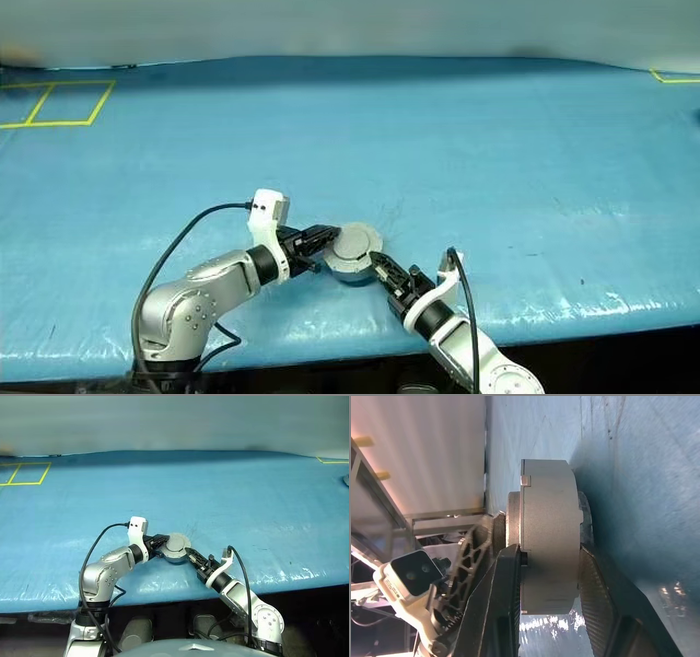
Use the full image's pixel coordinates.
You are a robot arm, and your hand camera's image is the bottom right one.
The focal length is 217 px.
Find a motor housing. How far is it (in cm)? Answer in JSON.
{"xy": [548, 538], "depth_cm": 8.8}
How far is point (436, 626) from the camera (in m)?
0.17
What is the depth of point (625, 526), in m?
0.10
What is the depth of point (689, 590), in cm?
7.6
